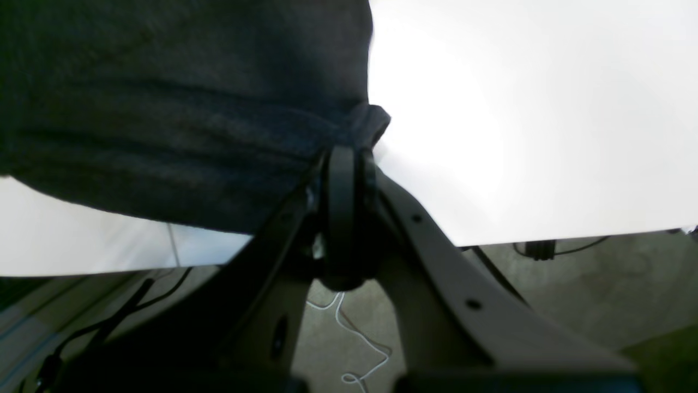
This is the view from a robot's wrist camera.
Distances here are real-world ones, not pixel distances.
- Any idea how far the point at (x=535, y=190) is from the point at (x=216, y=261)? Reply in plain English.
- Around 20.9 centimetres, point to point.
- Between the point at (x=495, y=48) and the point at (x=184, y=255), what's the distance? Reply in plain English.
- Straight line: 22.5 centimetres.
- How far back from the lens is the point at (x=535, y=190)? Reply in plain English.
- Roughly 18.7 centimetres from the viewpoint.
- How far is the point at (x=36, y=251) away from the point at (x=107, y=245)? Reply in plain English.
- Looks like 4.8 centimetres.
